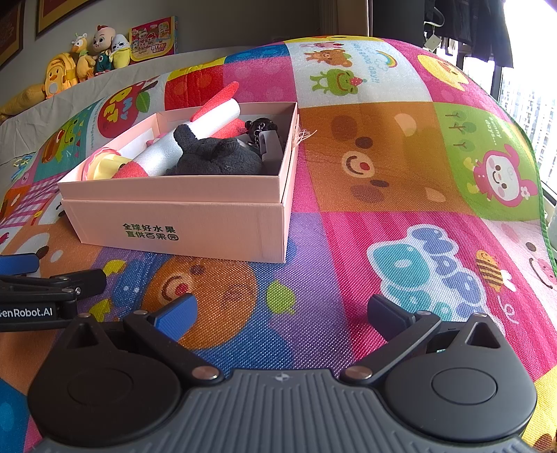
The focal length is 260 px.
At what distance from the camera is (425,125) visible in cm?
30.2

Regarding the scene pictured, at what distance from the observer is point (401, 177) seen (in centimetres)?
29.7

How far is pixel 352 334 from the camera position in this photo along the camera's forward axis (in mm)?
140

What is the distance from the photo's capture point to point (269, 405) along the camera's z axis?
4.3 centimetres

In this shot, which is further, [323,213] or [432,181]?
[432,181]

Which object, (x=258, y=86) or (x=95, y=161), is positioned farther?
(x=258, y=86)

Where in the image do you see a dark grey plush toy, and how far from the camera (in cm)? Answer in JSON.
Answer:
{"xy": [219, 156], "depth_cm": 16.8}

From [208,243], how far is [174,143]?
0.102 m

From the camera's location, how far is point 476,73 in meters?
1.727

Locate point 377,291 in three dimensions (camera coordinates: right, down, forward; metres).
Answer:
(0.065, 0.038, 0.165)

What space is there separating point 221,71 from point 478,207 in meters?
0.404

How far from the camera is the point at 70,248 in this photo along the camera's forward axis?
195mm

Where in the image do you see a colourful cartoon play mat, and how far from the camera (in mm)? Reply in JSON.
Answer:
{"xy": [383, 167], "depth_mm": 310}

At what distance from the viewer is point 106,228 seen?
0.181 meters

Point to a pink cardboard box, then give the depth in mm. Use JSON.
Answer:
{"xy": [195, 216], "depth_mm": 157}

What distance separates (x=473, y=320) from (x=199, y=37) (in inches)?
51.49

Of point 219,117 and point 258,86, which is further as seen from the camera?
point 258,86

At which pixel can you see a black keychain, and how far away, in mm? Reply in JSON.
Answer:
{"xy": [263, 130], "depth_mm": 252}

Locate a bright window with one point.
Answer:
[529, 91]

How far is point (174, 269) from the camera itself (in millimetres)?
180

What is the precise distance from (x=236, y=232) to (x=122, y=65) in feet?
4.403

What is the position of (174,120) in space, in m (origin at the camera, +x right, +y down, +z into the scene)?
(-0.144, -0.153, 0.304)
